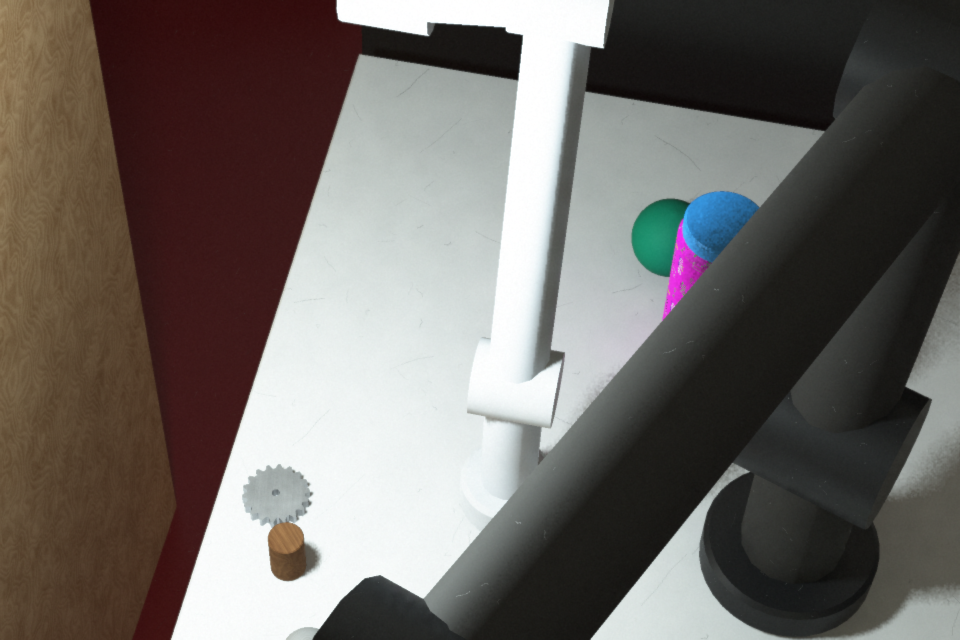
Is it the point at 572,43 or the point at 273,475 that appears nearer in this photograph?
the point at 572,43

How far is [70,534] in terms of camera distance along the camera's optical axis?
215.7cm

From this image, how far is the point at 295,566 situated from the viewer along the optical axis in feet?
4.99

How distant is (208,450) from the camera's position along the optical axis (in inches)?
105.88

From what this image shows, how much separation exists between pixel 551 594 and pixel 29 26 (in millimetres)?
950

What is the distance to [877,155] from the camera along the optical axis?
1.13 m

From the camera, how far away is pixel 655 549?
103.4cm

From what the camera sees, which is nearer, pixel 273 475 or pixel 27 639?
pixel 273 475

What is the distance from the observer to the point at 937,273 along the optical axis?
1.27 metres

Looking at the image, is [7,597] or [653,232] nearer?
[653,232]

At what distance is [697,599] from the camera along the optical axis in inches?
60.60

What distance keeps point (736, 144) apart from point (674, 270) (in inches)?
10.12

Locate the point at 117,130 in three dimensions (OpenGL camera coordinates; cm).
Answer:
(-54.3, 28.4, -302.0)

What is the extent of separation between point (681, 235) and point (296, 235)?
1.40 meters

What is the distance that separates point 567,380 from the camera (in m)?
1.66

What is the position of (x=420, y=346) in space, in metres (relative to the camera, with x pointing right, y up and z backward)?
(-0.049, -0.022, -1.672)

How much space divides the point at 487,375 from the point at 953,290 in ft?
1.64
